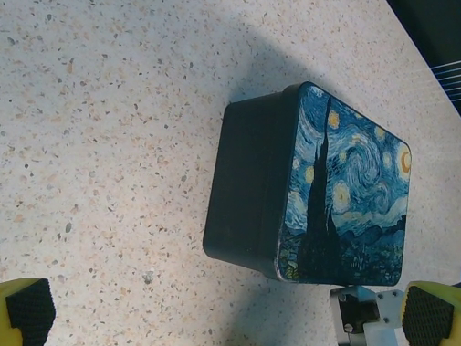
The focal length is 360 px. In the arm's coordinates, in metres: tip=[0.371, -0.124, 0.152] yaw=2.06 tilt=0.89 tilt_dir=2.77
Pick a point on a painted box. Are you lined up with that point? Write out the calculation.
Painted box: pixel (310, 186)
Going straight down, the gripper lands at: (53, 239)
Gap right in the image ≈ 0.134 m
Gap up in the image ≈ 0.030 m
Image right, in the arm's axes = (cos(yaw), sin(yaw)) = (cos(2.06), sin(2.06)) = (-0.470, 0.883)
Image up, in the arm's axes = (-sin(yaw), cos(yaw)) = (-0.883, -0.470)
Move = gap right * image right + gap up * image up = 0.134 * (-0.470, 0.883) + 0.030 * (-0.883, -0.470) = (-0.089, 0.104) m
Target = tip + move = (0.371, -0.124) + (-0.089, 0.104) = (0.282, -0.020) m
Distance to move = sqrt((-0.089)^2 + 0.104^2) = 0.137 m
Lined up (within 0.02 m)? 0.137 >= 0.02, so no
